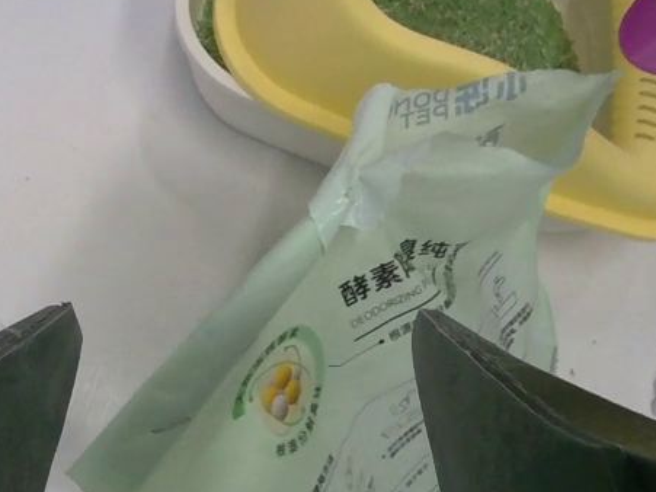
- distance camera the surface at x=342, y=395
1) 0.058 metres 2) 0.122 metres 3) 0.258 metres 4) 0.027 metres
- 3)
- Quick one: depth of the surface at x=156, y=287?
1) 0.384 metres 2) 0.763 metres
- 1)
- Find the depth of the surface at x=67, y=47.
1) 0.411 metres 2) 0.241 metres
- 1)
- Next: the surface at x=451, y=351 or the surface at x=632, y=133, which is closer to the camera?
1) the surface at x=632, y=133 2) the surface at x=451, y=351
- 2)
